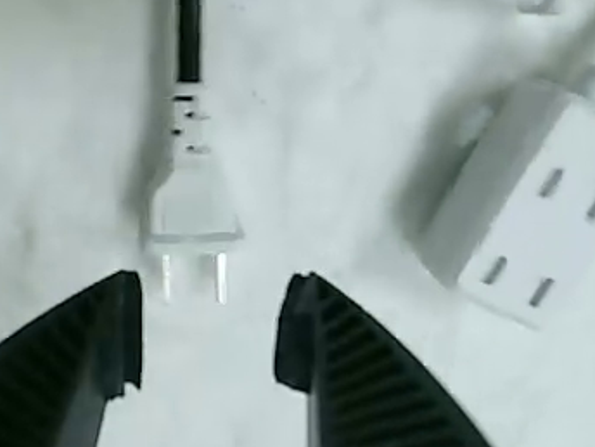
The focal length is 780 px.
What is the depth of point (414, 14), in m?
0.17
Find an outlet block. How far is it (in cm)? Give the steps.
Pixel: (530, 219)
Edges: (478, 297), (591, 104)
Apparent size = √((591 − 478)² + (297 − 104)²) = 224 px
Real size ≈ 4.5 cm
Distance = focal length × real size / apparent size = 780 × 4.5 / 224 = 15.7 cm
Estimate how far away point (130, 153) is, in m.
0.18
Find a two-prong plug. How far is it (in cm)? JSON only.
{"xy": [192, 205], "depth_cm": 17.7}
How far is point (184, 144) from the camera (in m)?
0.17
